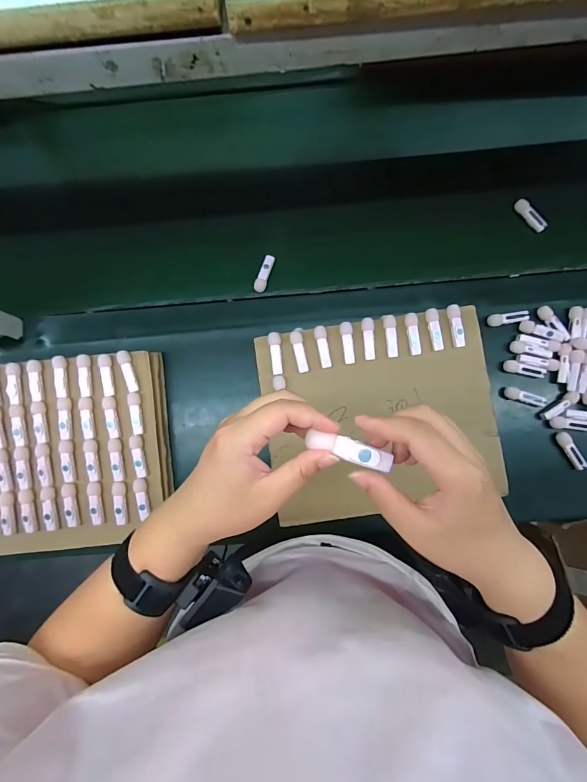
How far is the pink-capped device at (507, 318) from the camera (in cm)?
62.8
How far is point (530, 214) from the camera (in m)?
0.645
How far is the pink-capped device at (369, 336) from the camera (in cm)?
58.4
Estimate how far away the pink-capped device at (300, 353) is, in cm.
58.7
